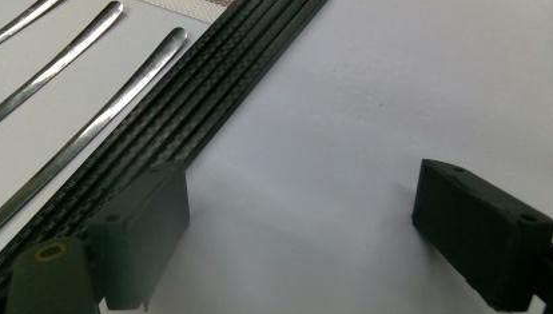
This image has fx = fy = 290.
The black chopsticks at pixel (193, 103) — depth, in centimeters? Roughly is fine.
12
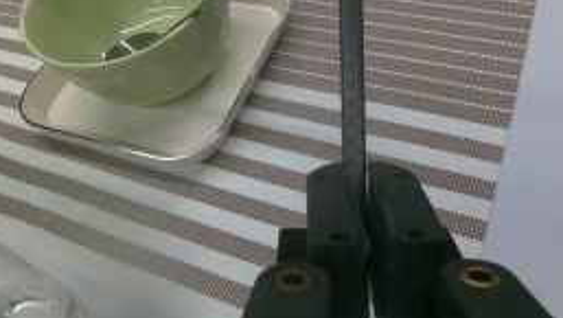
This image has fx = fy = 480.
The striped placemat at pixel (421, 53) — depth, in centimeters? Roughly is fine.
29
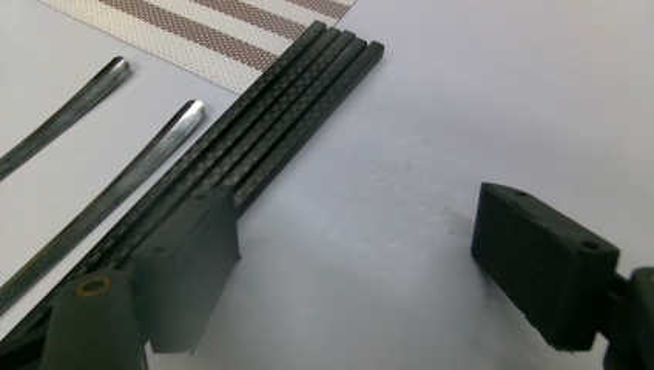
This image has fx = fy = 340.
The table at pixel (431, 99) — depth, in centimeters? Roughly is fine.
13
